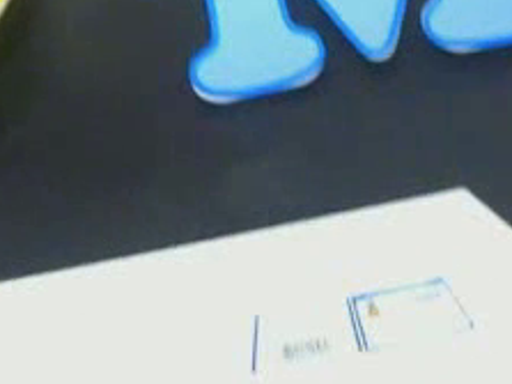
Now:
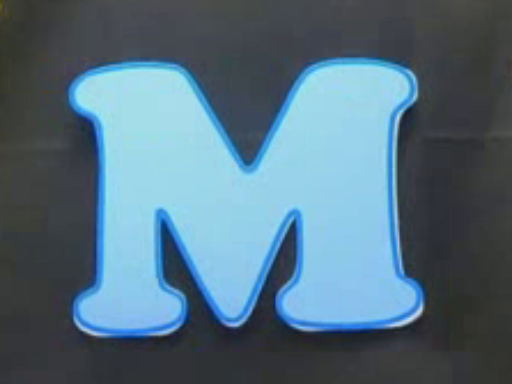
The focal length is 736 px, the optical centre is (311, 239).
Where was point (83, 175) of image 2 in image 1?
out of view
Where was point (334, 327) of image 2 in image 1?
[491, 44]
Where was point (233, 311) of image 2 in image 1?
[377, 41]
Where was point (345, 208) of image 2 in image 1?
out of view
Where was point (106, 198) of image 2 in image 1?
out of view
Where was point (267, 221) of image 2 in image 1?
out of view
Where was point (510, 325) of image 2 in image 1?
out of view
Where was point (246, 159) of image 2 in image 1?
out of view
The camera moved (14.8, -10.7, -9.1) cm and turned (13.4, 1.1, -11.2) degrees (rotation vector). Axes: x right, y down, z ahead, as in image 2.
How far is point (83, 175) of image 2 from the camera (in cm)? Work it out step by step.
Same point in image 1: out of view, so can't triangulate
Estimated depth ≈ 71.7 cm
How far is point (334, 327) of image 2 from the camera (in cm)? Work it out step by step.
Same point in image 1: (491, 44)
Lens distortion: too large to triangulate
Estimated depth ≈ 72.9 cm
